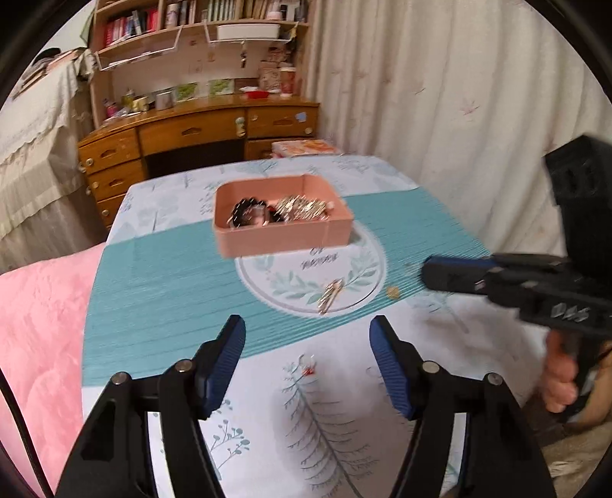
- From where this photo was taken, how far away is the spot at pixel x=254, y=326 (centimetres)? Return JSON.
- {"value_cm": 23.1}
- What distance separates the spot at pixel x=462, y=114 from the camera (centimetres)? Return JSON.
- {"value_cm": 39.6}
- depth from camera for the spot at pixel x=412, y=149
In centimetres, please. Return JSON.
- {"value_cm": 63.2}
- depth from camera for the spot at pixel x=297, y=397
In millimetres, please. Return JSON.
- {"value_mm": 181}
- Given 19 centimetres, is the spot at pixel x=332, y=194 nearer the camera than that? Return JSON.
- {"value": false}
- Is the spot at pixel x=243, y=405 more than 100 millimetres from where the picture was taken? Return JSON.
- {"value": true}
